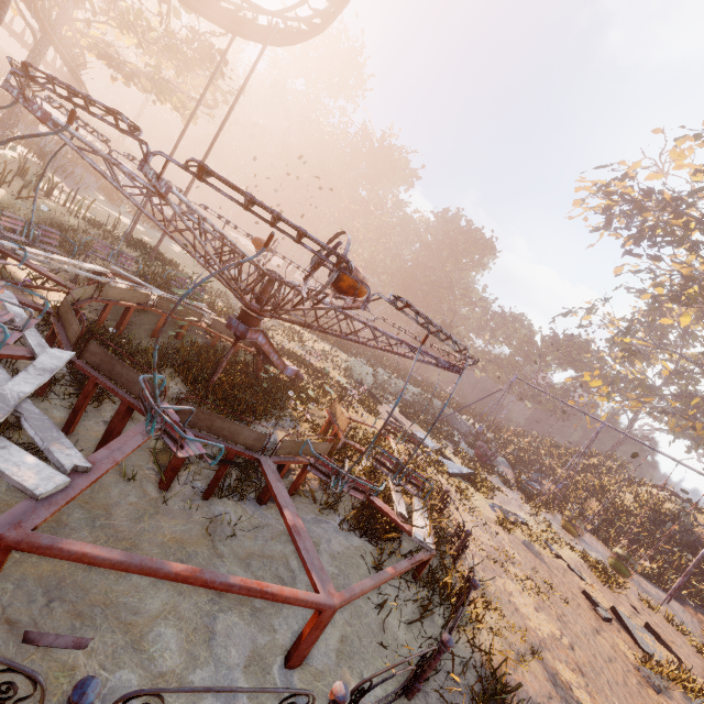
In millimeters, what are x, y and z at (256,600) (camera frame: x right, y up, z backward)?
(-1233, -3215, -4562)

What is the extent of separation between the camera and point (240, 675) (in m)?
3.67

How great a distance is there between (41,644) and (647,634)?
16.0 metres

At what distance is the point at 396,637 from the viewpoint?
17.4 ft

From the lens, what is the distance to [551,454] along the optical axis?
35281 mm

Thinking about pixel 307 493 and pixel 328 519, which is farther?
pixel 307 493

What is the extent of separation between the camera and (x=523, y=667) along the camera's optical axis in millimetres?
5836

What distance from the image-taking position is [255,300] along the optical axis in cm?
844

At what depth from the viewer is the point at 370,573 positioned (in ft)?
19.5

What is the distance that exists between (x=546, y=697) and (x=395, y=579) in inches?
115

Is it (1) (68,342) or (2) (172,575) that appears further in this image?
(1) (68,342)

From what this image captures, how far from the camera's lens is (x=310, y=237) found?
3.67 m

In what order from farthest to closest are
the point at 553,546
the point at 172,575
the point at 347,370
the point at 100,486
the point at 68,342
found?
the point at 347,370 > the point at 553,546 > the point at 68,342 > the point at 100,486 > the point at 172,575

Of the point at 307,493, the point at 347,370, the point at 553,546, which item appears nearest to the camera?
the point at 307,493

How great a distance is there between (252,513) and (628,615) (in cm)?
1430

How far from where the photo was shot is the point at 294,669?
159 inches

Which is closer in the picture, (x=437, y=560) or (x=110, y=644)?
(x=110, y=644)

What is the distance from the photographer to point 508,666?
18.9 feet

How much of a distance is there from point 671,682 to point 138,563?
45.7 feet

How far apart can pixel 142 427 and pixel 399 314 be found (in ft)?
226

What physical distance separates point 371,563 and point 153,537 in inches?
142

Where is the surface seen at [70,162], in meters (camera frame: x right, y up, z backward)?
(-21.32, 14.39, -26.70)

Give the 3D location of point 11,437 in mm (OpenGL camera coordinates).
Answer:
(-4579, -1147, -4734)
